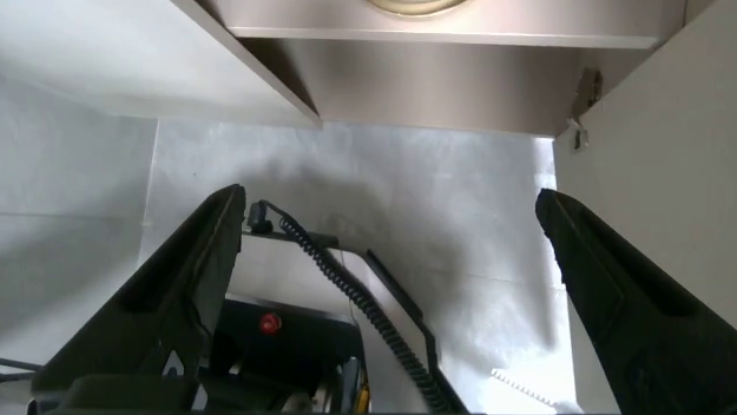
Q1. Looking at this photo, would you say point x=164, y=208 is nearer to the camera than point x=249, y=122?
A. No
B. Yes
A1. A

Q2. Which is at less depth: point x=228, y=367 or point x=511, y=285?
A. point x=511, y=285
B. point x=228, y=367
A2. B

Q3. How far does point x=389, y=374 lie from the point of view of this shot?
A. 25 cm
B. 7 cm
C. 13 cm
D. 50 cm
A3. D

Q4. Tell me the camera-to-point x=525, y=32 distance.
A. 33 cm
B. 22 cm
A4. A

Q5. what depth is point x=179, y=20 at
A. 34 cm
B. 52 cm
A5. A

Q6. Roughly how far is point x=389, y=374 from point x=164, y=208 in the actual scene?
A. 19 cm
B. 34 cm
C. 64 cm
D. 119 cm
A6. C

